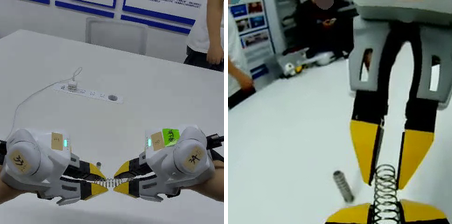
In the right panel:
Which is closest to the camera between pixel <393, 93> and the pin at <341, 186>? pin at <341, 186>
In terms of distance from the camera, does pixel <241, 42> exceed pixel <434, 6>? (Y/N) Y
Please verify whether the lens is less than 400 mm from pixel <434, 162>. (Y/N) Y
Judging from the image, how far is pixel <281, 26> from the pin at <341, 186> in mm? Number only. 2939
What's the length of the vector from pixel <434, 6> to pixel <393, 93> in mm? Number only. 477
